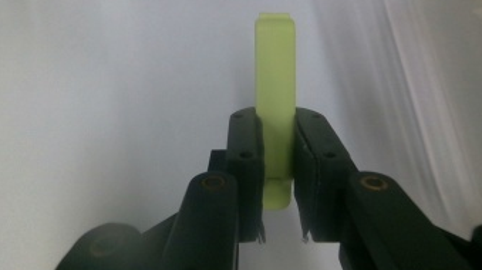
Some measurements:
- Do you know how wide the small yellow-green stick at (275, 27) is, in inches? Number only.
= 0.4
